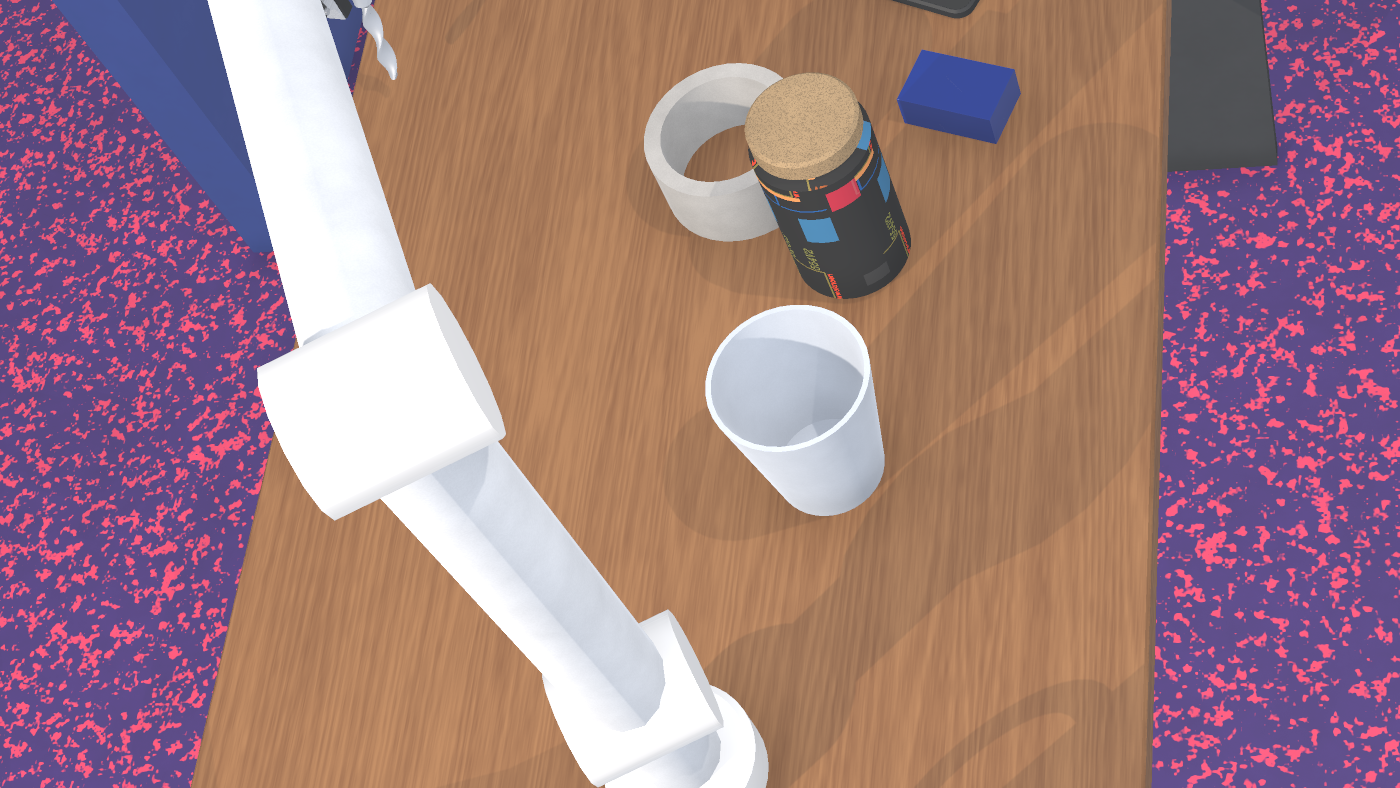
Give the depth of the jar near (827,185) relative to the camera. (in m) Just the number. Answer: 1.24
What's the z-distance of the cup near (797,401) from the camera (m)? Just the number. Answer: 1.28
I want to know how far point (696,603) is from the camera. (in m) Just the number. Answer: 1.26
